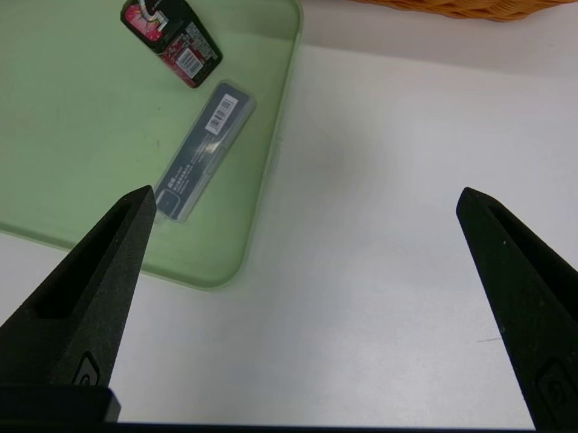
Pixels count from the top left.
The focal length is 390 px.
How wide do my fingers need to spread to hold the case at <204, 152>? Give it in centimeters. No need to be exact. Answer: 4
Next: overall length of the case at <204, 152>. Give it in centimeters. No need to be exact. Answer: 12
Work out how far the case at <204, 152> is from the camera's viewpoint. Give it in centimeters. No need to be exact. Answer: 33
